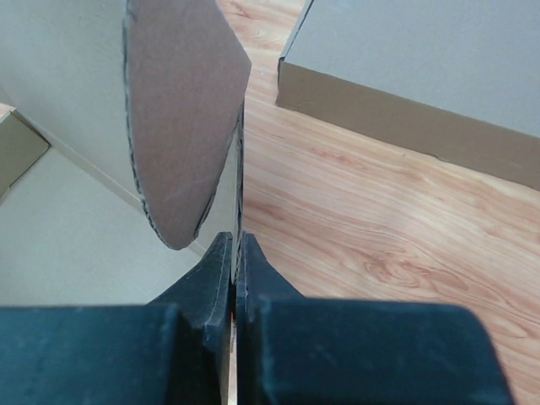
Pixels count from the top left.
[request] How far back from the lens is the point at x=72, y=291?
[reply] 0.316 m
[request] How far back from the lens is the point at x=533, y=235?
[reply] 0.326 m
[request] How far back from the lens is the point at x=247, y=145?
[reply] 0.357 m
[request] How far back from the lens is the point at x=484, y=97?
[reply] 0.298 m
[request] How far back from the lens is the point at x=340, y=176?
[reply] 0.346 m
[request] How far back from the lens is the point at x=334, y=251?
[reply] 0.323 m
